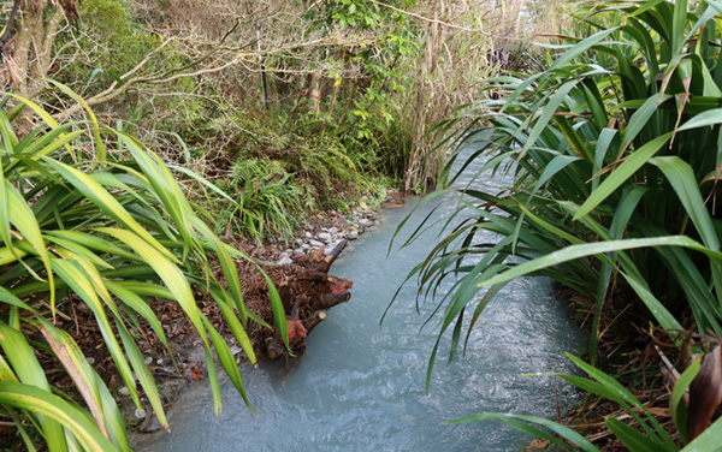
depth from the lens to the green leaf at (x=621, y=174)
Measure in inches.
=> 82.3 inches
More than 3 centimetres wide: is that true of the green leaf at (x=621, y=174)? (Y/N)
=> Y
